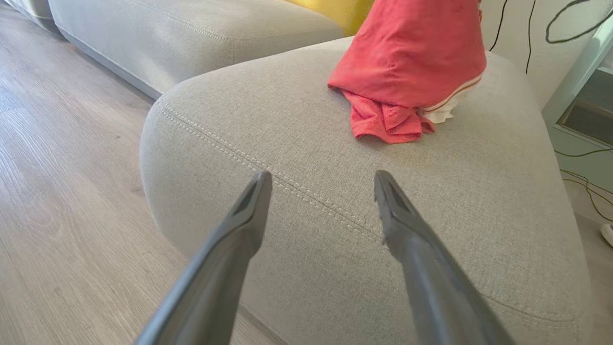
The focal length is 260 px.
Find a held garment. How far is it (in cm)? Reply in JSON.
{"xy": [415, 55], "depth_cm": 26.6}
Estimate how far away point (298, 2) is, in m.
1.03
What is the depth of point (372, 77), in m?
0.28
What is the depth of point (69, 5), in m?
0.89
